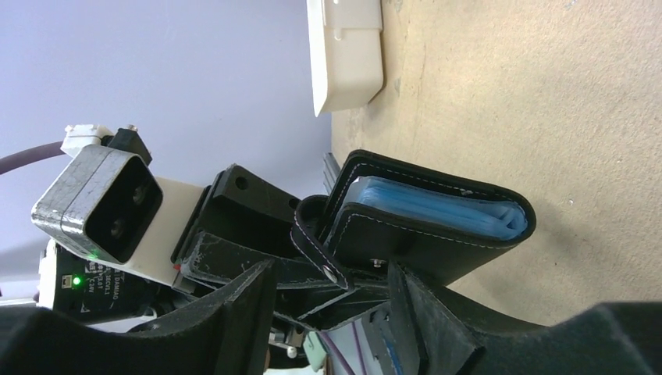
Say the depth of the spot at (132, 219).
It's roughly 16.1 cm from the lens.
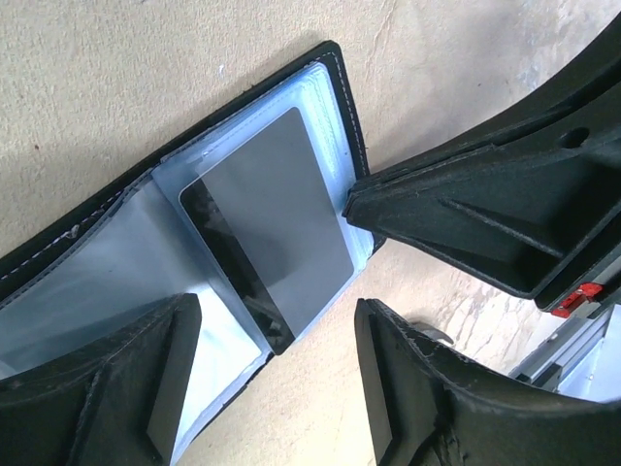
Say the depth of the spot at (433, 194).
It's roughly 16.0 cm from the lens.
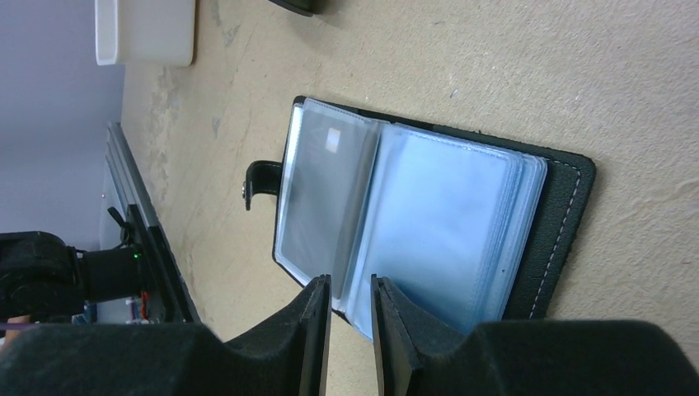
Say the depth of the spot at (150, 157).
It's roughly 45.0 cm from the lens.
